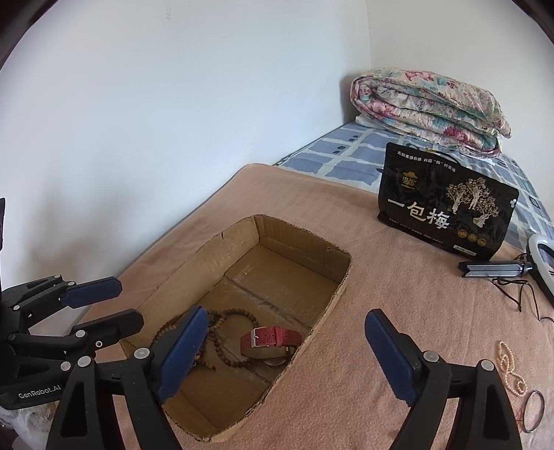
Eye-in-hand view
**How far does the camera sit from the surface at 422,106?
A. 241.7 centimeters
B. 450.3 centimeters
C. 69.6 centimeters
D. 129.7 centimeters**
C.

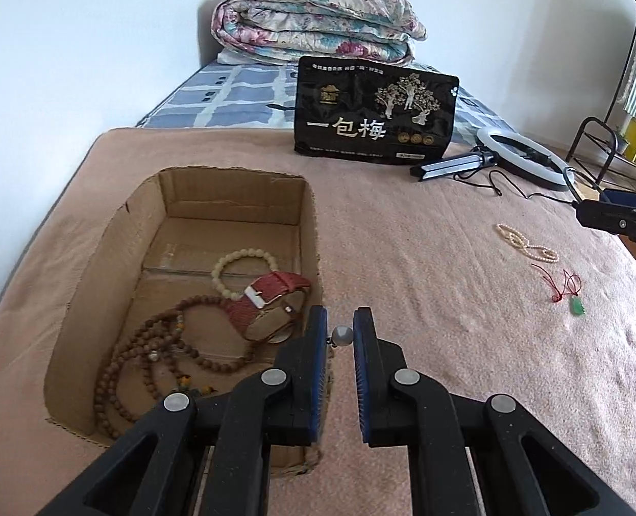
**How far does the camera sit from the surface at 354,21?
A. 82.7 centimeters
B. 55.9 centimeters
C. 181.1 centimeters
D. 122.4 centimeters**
A.

